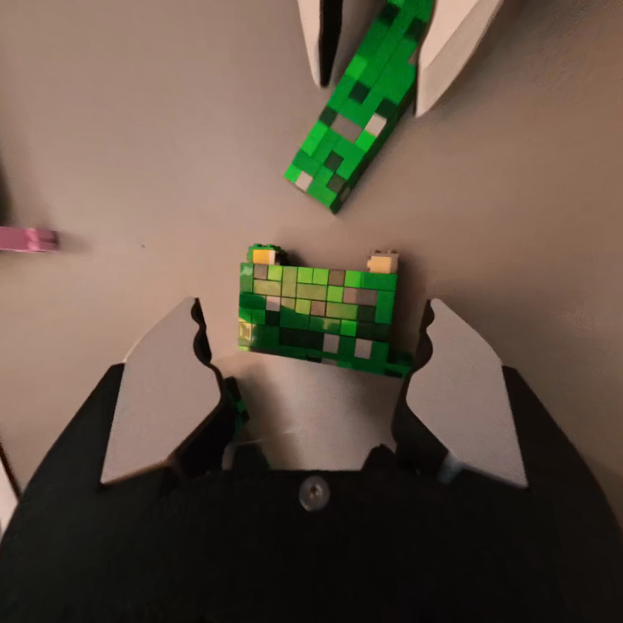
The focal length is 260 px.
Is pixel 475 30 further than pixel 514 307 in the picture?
No

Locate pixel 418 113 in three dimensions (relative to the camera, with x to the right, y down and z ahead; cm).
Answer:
(4.8, -8.9, 11.7)

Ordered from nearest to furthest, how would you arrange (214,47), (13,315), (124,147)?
(214,47) → (124,147) → (13,315)

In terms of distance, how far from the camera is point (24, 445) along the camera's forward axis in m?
0.262

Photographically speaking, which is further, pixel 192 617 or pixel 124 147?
pixel 124 147

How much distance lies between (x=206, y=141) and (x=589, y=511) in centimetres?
22.6

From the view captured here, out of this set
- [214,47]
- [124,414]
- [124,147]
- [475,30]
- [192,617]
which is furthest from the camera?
[124,147]

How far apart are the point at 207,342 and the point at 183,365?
20 millimetres

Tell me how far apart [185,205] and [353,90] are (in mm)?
124

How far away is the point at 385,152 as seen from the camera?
0.473ft

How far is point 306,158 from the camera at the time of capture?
0.139 meters

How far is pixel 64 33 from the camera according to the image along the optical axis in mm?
185

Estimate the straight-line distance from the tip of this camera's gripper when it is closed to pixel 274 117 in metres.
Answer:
0.110

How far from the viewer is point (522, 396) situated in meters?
0.073

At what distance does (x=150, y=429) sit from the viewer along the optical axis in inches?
2.52

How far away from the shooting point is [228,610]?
3.7 centimetres

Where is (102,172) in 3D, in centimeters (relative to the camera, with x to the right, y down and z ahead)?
(-15.4, -10.3, 19.3)

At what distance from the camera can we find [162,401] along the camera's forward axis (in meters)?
0.071

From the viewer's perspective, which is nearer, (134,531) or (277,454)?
(134,531)

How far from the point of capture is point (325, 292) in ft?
0.427

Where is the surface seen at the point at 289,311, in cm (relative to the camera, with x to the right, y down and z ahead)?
(-1.2, 0.0, 13.6)

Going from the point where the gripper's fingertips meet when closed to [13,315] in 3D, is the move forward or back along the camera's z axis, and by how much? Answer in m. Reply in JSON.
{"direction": "forward", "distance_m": 0.094}

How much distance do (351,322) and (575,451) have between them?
0.277 ft

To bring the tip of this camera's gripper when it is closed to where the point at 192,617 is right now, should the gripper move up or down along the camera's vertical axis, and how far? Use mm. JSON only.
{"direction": "down", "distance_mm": 52}

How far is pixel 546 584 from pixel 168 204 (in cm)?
22.9

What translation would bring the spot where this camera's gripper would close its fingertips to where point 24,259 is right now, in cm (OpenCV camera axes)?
(-24.7, -3.6, 8.1)

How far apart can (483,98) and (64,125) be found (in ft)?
0.918
